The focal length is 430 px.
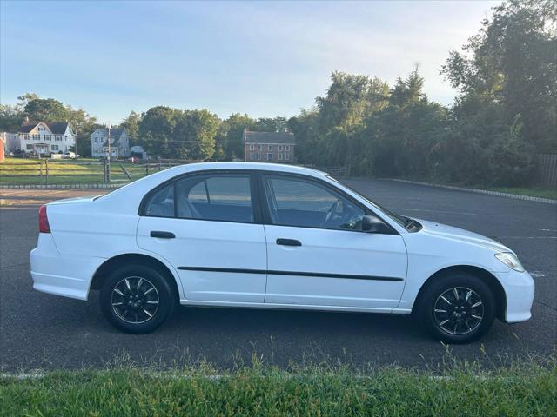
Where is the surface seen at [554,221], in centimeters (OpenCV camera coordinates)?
(858, 39, 1348)

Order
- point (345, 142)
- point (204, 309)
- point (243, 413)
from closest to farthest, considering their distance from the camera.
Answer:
point (243, 413) < point (204, 309) < point (345, 142)

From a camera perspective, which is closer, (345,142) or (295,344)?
(295,344)

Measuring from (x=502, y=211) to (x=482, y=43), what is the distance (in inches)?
892

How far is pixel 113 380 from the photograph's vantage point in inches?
122

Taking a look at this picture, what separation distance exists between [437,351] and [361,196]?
5.48ft

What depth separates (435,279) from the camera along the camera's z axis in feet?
14.1

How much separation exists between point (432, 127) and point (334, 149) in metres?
17.9

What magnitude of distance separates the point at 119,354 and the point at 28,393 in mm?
1044

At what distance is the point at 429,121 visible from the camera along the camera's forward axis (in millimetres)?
36844

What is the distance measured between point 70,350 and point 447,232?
391 centimetres

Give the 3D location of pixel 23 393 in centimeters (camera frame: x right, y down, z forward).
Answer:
(-170, 124, 290)

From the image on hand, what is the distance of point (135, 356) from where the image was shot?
3.87 meters

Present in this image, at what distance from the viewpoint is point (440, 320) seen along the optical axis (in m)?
4.30

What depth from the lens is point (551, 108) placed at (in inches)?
1027

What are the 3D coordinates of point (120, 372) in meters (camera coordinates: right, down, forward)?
(-1.18, 1.22, 3.24)

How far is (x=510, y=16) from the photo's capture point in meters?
28.6

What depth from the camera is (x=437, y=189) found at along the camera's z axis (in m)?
27.8

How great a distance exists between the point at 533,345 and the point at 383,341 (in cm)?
149

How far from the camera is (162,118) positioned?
79.3 metres

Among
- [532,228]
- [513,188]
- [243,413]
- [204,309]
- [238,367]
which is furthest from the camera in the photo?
[513,188]

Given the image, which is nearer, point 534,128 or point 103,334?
point 103,334
